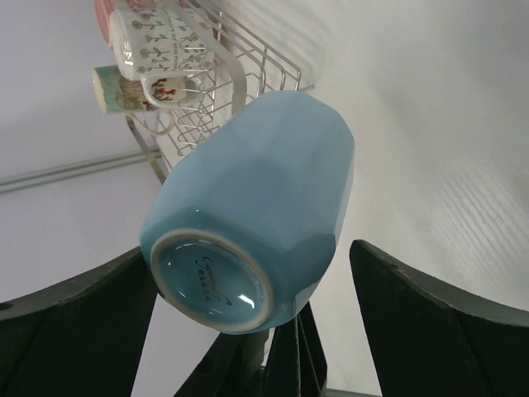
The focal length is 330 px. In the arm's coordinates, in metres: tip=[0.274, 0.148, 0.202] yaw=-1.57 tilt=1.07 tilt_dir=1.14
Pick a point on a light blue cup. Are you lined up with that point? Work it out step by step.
Light blue cup: pixel (241, 229)
Spot straight below the gripper: (475, 166)
Offset right in the image ≈ 0.030 m (as if seen from straight overhead; perspective puts the point's pixel left of the landing spot)
Offset up in the image ≈ 0.033 m (as if seen from straight overhead; perspective puts the point's pixel below the landing spot)
Image right, in the arm's axes = (cos(yaw), sin(yaw)) = (cos(-1.57), sin(-1.57)) = (0.001, -1.000)
Image up, in the arm's axes = (-sin(yaw), cos(yaw)) = (1.000, 0.001)
Move = offset right × image right + offset up × image up = 0.030 × (0.001, -1.000) + 0.033 × (1.000, 0.001) = (0.033, -0.030) m
Goal = tip + move = (0.274, 0.148) + (0.033, -0.030) = (0.307, 0.118) m
Distance to move = √(0.033² + (-0.030)²) = 0.045 m
Lined up (within 0.02 m)? 0.045 ≥ 0.02, so no
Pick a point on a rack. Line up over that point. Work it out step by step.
Rack: pixel (246, 57)
Spot straight below the gripper: (475, 166)
Offset right in the image ≈ -0.314 m
Offset up in the image ≈ 0.050 m
Image right, in the arm's axes = (cos(yaw), sin(yaw)) = (cos(-1.57), sin(-1.57)) = (0.001, -1.000)
Image up, in the arm's axes = (-sin(yaw), cos(yaw)) = (1.000, 0.001)
Move = offset right × image right + offset up × image up = -0.314 × (0.001, -1.000) + 0.050 × (1.000, 0.001) = (0.050, 0.314) m
Goal = tip + move = (0.274, 0.148) + (0.050, 0.314) = (0.324, 0.462) m
Distance to move = √(0.050² + 0.314²) = 0.318 m
Lined up to begin with (within 0.02 m)? 0.318 ≥ 0.02, so no
